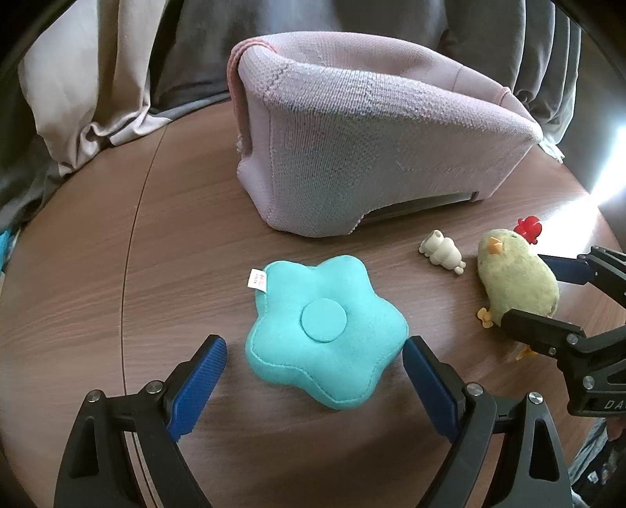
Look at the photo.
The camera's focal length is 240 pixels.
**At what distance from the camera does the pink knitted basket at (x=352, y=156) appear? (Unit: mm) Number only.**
91

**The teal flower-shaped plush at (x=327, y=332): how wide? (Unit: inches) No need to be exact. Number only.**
3

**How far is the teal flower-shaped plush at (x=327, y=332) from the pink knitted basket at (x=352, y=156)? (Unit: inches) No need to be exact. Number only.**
3

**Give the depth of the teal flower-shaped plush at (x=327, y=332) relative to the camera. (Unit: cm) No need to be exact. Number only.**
10

